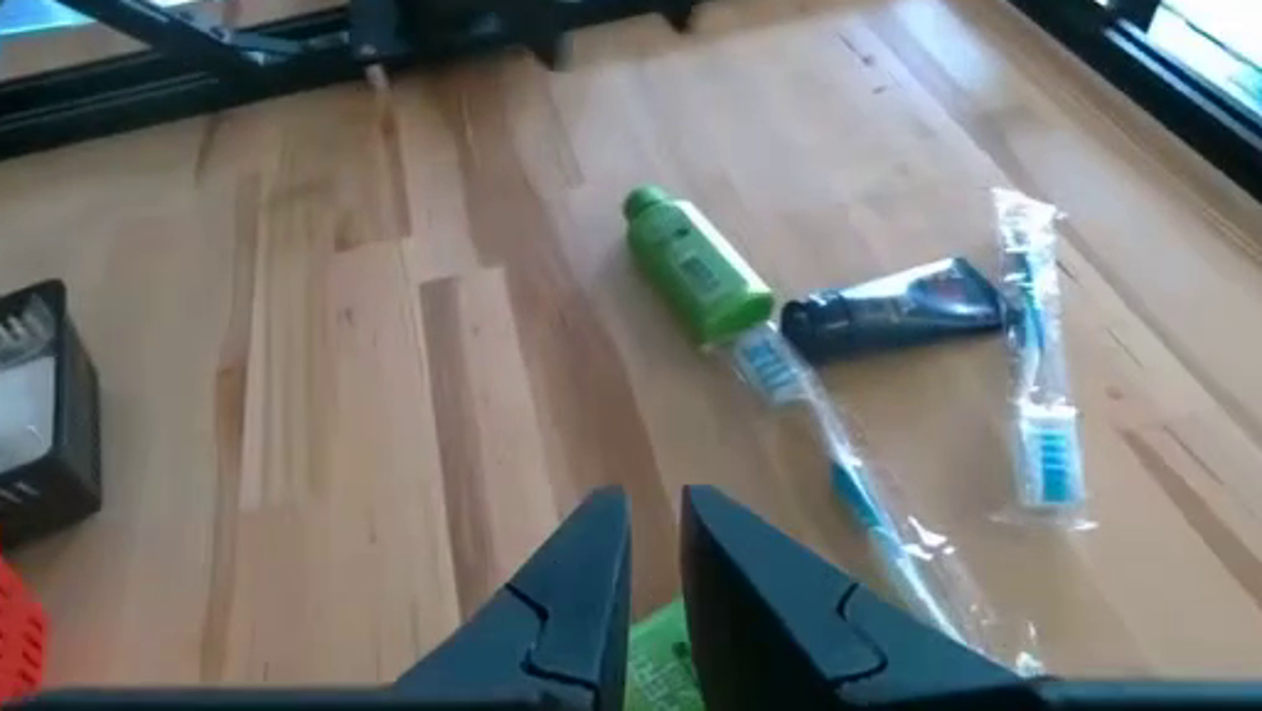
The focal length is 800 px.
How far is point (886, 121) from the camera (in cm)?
44.8
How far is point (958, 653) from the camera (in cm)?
6.2
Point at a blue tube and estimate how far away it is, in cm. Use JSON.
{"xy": [899, 311], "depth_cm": 33.9}
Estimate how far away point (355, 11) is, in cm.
54.4
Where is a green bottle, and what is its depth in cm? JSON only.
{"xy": [697, 266], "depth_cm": 35.9}
